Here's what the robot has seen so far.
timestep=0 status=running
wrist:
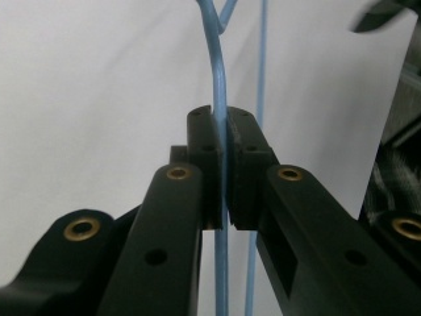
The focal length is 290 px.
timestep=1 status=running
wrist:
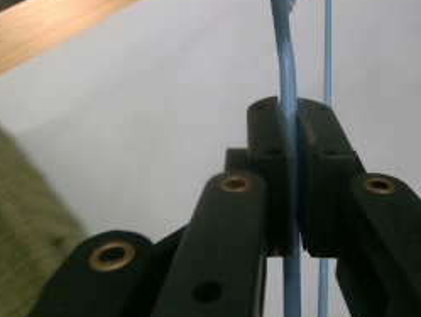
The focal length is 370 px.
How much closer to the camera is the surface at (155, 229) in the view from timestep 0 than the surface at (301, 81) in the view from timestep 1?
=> 323 mm.
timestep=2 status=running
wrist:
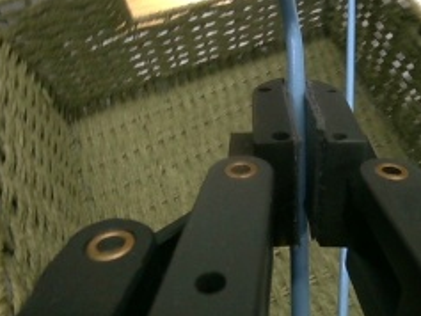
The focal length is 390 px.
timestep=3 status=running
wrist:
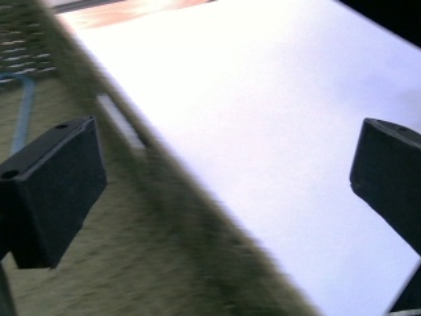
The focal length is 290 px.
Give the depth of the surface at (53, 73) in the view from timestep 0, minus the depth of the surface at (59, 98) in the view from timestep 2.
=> -82 mm.
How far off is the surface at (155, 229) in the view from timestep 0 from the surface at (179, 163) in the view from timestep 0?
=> 28 mm.
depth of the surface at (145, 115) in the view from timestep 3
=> 335 mm.
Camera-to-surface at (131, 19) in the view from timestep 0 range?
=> 291 mm.
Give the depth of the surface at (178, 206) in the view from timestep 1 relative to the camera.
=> 329 mm.
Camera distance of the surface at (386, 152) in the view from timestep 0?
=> 318 mm.
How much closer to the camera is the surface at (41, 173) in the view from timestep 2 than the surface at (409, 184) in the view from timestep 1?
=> 67 mm.
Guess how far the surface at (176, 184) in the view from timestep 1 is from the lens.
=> 338 mm.
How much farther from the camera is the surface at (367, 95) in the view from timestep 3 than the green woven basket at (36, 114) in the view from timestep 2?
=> 147 mm.
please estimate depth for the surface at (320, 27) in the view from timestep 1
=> 415 mm.
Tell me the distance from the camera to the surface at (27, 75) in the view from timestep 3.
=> 334 mm.
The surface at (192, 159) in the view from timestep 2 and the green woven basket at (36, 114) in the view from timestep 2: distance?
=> 114 mm.
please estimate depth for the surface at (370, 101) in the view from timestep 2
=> 312 mm.
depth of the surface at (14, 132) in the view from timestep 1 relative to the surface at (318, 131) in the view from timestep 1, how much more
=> 269 mm.
